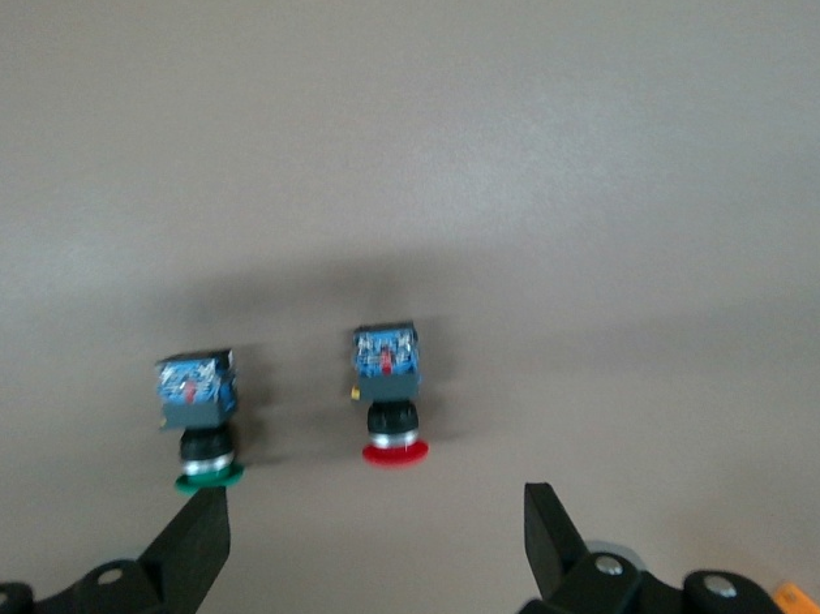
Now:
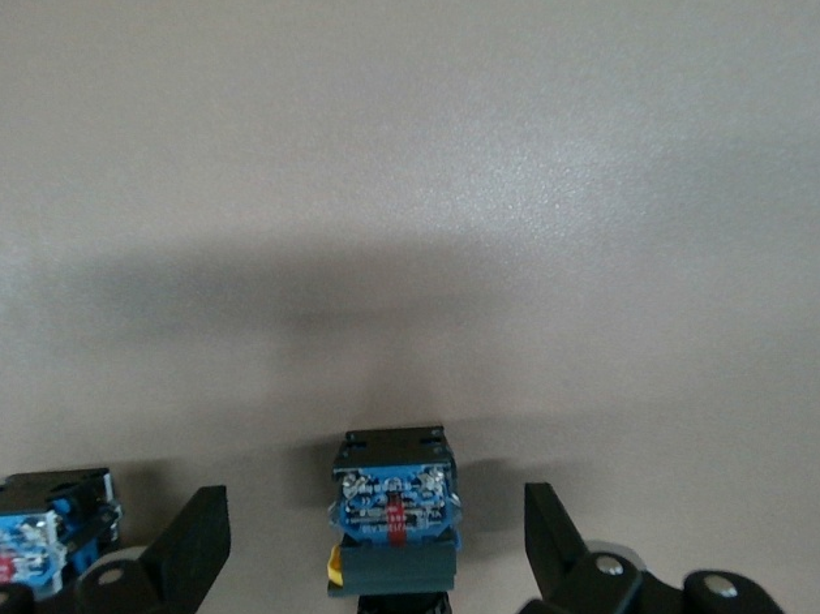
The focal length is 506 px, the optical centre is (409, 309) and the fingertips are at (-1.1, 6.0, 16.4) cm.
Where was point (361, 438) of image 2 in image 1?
[368, 325]
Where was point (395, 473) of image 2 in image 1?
[385, 336]
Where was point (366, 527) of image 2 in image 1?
[371, 366]
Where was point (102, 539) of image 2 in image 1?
[230, 385]
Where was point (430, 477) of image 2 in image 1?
[403, 337]
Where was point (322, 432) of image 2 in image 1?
[347, 325]
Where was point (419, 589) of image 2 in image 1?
[398, 399]
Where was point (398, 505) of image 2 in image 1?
[386, 353]
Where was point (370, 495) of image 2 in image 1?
[372, 349]
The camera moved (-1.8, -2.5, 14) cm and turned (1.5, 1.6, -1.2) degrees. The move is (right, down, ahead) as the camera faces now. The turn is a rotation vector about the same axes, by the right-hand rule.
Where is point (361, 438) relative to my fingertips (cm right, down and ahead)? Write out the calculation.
Match in image 1: (368, 325)
Lens distortion: small
Without the rotation = (368, 325) rotated by (-1.5, -1.6, 1.2) degrees = (353, 337)
Disparity in y = 337 - 438 = -101 px
Pixels from centre = 337 - 309 = 28 px
Depth = (focal length * move down - pixels from centre * move ahead) / disparity = (506 * (-2.5) - 28 * 14) / (-101) = (-1265 - 392) / (-101) = -1657 / (-101) = 16.4 cm
Right of the camera = (x - centre x) * depth / focal length = (361 - 409) * 16.4 / 506 = -1.6 cm
Down from the camera = (y - centre y) * depth / focal length = (438 - 309) * 16.4 / 506 = 4.2 cm
From the fingertips = (right, down, depth) - fingertips = (-1.6, 4.2, 16.4) - (-1.1, 6.0, 16.4) = (-0.5, -1.8, 0.0) cm
If I closed now, would that point be between the fingertips? no
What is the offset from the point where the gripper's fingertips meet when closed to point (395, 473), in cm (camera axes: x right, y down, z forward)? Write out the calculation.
Match in image 1: (385, 336)
Lens distortion: small
Without the rotation = (385, 336) rotated by (-1.5, -1.6, 1.2) degrees = (370, 349)
Disparity in y = 349 - 473 = -124 px
Pixels from centre = 349 - 309 = 40 px
Depth = (focal length * move down - pixels from centre * move ahead) / disparity = (506 * (-2.5) - 40 * 14) / (-124) = (-1265 - 560) / (-124) = -1825 / (-124) = 14.7 cm
Right of the camera = (x - centre x) * depth / focal length = (395 - 409) * 14.7 / 506 = -0.4 cm
Down from the camera = (y - centre y) * depth / focal length = (473 - 309) * 14.7 / 506 = 4.8 cm
From the fingertips = (right, down, depth) - fingertips = (-0.4, 4.8, 14.7) - (-1.1, 6.0, 16.4) = (0.7, -1.2, -1.7) cm
If I closed now, would that point be between the fingertips? maybe
